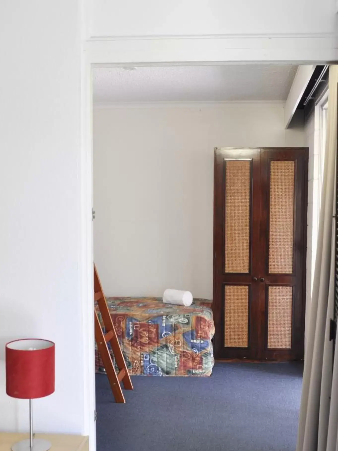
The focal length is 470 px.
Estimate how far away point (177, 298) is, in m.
4.309
